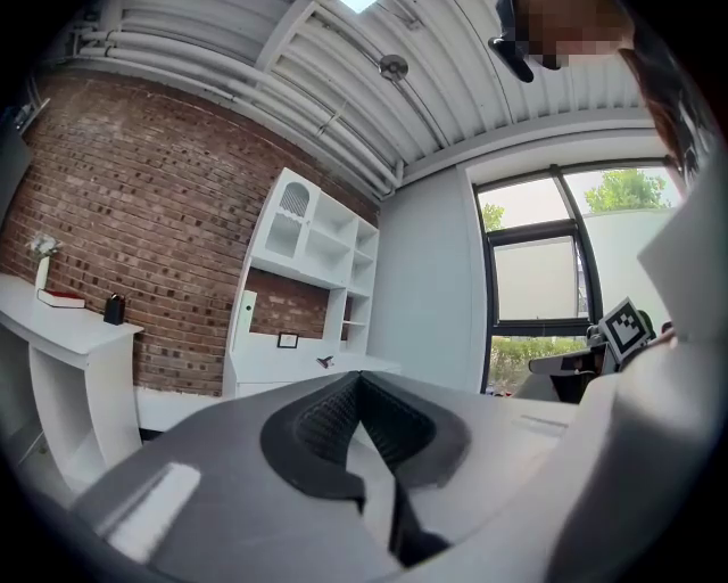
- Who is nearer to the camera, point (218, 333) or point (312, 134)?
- point (218, 333)
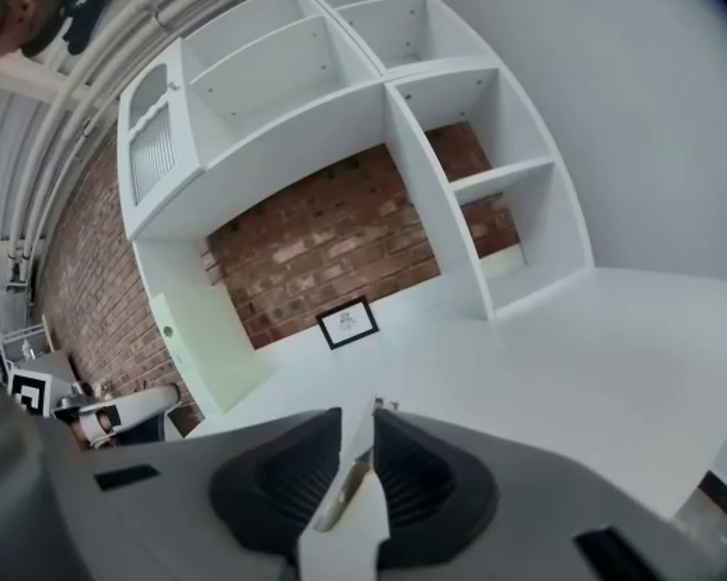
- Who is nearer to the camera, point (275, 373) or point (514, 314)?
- point (514, 314)
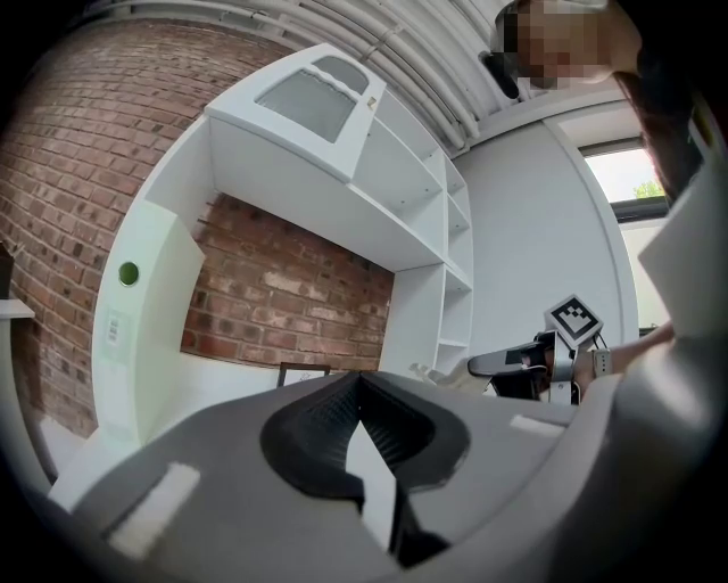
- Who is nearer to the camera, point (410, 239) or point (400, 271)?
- point (410, 239)
